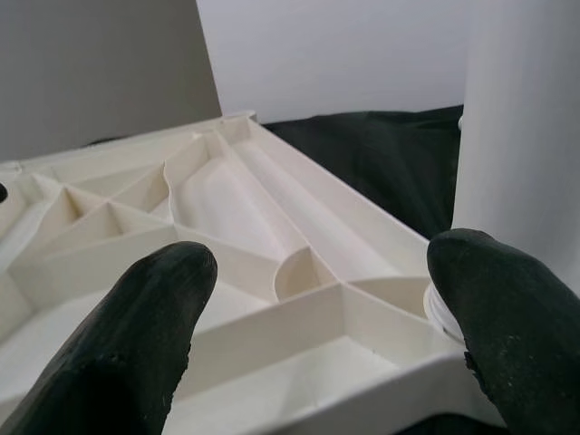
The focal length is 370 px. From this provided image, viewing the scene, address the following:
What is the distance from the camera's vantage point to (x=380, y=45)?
0.493 m

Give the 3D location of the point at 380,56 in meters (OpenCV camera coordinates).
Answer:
(0.122, -0.211, 0.497)

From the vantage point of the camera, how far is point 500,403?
2.83 inches

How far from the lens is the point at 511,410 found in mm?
69

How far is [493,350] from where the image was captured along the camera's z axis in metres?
0.073

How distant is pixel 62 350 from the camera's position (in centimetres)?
6.1

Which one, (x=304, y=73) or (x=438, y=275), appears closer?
(x=438, y=275)

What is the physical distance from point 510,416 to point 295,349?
9.6cm

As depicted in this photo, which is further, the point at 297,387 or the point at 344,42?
the point at 344,42

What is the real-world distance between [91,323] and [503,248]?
0.266 feet

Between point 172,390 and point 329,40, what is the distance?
0.525 m

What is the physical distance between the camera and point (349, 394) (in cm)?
11.1

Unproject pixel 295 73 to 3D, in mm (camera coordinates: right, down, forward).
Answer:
(8, -206, 547)

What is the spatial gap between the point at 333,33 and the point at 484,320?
0.511 meters

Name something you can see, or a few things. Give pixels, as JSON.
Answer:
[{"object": "leg", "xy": [520, 137]}]

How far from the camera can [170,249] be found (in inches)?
3.45

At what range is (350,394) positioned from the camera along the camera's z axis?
0.111 m

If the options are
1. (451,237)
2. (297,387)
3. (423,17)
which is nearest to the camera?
(451,237)
